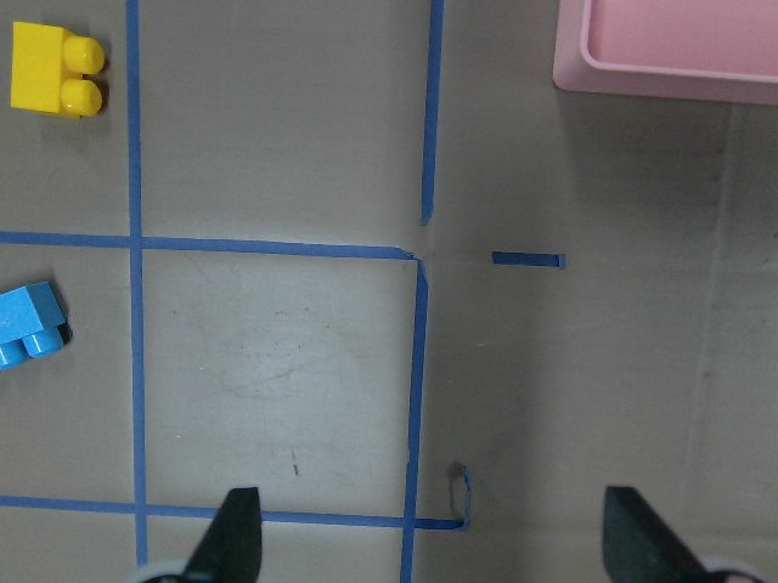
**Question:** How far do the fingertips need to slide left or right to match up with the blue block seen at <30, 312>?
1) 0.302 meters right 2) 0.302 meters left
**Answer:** 2

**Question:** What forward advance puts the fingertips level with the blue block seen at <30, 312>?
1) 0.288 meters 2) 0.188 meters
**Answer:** 1

